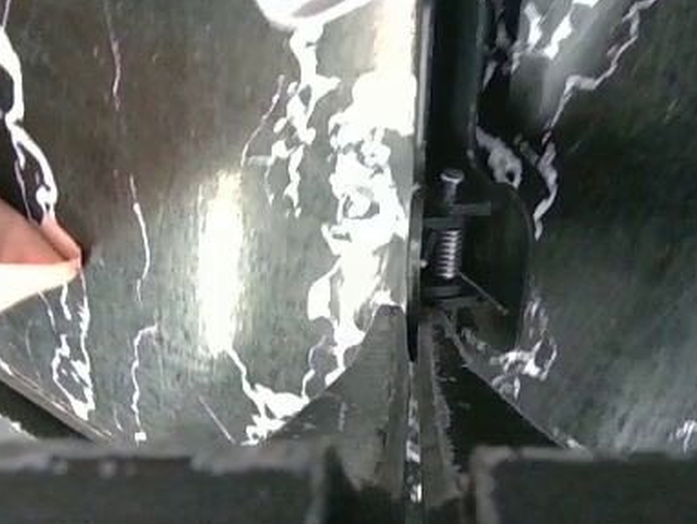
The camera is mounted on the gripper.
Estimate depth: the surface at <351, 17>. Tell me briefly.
Approximately 153 mm.
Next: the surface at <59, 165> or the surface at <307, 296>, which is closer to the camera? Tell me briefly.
The surface at <307, 296> is the nearer one.
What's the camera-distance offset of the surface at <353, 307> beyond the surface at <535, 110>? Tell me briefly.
59 mm more distance.
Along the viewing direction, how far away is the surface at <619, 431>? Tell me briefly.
170 mm or so.
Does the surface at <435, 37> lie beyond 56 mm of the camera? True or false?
true
